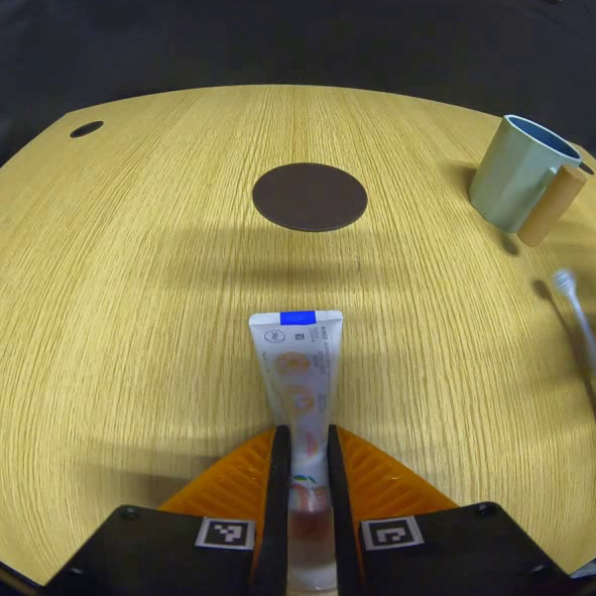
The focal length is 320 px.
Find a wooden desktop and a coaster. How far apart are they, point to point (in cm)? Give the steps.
Wooden desktop: at (65, 328), depth: about 17.7 cm
Coaster: at (310, 197), depth: about 25.7 cm
Gap in the image plane: about 20.7 cm
Depth gap = 25.7 - 17.7 = 8.0 cm
Straight-line distance = sqrt(gap in the image plane^2 + depth gap^2) = sqrt(20.7^2 + 8.0^2) = 22.2 cm
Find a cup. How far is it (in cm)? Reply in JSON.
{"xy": [513, 171], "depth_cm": 21.1}
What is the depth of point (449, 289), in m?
0.21
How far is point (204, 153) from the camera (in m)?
0.29
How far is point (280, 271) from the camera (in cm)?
21.3
